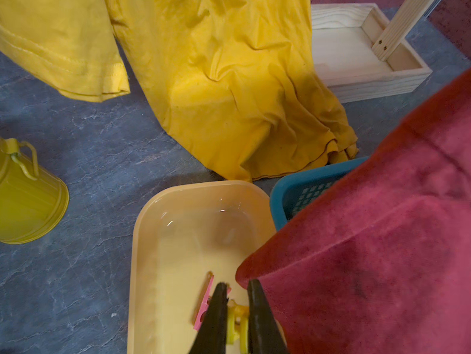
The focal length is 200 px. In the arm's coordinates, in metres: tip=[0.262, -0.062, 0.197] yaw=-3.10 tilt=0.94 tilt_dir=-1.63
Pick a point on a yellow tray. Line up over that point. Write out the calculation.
Yellow tray: at (152, 248)
Spot straight below the gripper: (220, 287)
Offset right in the image ≈ -0.086 m
Offset up in the image ≈ 0.042 m
Image right, in the arm's axes = (cos(yaw), sin(yaw)) = (cos(-3.10), sin(-3.10)) = (-0.999, -0.042)
Image up, in the arm's axes = (-sin(yaw), cos(yaw)) = (0.042, -0.999)
Move = offset right * image right + offset up * image up = -0.086 * (-0.999, -0.042) + 0.042 * (0.042, -0.999) = (0.088, -0.038) m
New position = tip + move = (0.262, -0.062) + (0.088, -0.038) = (0.350, -0.100) m
Length of the move = sqrt(0.088^2 + (-0.038)^2) = 0.096 m
Lined up already (within 0.02 m)? 0.096 >= 0.02, so no
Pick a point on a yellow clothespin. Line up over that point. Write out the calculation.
Yellow clothespin: at (237, 323)
Spot straight below the gripper: (220, 287)
Offset right in the image ≈ -0.001 m
Offset up in the image ≈ -0.011 m
Image right, in the arm's axes = (cos(yaw), sin(yaw)) = (cos(-3.10), sin(-3.10)) = (-0.999, -0.042)
Image up, in the arm's axes = (-sin(yaw), cos(yaw)) = (0.042, -0.999)
Move = offset right * image right + offset up * image up = -0.001 * (-0.999, -0.042) + (-0.011) * (0.042, -0.999) = (0.001, 0.011) m
New position = tip + move = (0.262, -0.062) + (0.001, 0.011) = (0.263, -0.051) m
Length of the move = sqrt(0.001^2 + 0.011^2) = 0.011 m
Lined up already (within 0.02 m)? 0.011 < 0.02, so yes
